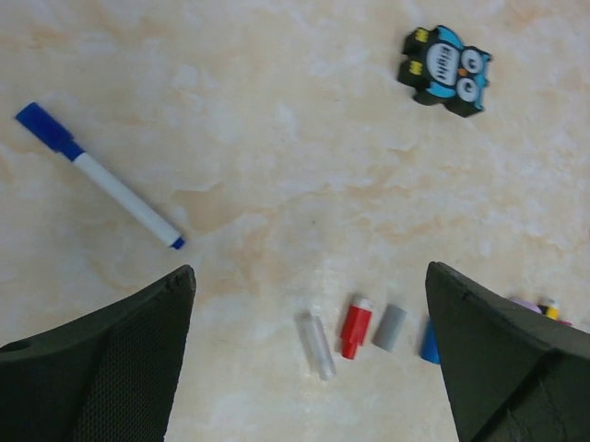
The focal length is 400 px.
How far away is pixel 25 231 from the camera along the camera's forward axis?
0.214m

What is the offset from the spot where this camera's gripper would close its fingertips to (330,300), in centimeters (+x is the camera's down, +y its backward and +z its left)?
(3.4, -11.8, -1.7)

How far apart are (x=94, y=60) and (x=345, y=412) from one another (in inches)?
10.54

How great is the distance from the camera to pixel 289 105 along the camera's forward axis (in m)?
0.263

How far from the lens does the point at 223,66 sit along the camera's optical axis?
25.0cm

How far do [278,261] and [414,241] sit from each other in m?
0.104

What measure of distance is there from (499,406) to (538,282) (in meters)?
0.290

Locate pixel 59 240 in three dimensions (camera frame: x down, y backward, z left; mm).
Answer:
(11, -219, 126)

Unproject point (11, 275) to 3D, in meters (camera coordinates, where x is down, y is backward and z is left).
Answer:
(0.028, -0.211, 0.146)

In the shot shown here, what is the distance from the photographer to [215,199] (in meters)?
0.246

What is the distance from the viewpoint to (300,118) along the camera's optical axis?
0.870 ft

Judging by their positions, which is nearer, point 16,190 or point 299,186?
point 16,190

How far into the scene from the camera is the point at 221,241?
0.806 ft

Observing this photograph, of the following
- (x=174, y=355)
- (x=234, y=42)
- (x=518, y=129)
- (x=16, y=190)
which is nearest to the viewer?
(x=174, y=355)

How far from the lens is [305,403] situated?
10.19 inches

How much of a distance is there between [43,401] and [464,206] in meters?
0.299

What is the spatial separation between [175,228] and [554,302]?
0.314m

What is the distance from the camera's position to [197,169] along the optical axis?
0.798ft

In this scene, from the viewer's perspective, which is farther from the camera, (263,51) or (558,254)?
(558,254)

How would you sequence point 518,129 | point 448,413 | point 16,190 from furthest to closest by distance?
point 518,129 → point 448,413 → point 16,190

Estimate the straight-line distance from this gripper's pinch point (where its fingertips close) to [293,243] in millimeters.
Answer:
112

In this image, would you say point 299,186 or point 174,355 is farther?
point 299,186

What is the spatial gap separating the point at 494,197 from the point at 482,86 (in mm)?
89

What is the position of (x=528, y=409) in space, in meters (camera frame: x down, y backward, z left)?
(0.037, -0.076, -0.046)

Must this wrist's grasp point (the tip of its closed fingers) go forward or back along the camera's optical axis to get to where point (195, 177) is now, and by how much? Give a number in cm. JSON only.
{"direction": "forward", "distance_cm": 9.3}

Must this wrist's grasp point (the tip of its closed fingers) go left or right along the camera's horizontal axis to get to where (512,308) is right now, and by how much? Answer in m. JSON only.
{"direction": "right", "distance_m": 0.047}

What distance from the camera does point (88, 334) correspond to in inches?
3.34
